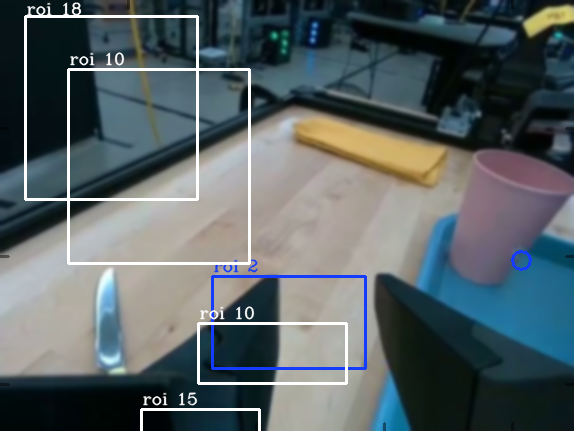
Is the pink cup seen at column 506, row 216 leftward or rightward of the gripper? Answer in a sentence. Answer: Pretty sure it's right.
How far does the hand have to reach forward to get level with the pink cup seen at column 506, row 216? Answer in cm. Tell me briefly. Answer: 20.7 centimetres or so.
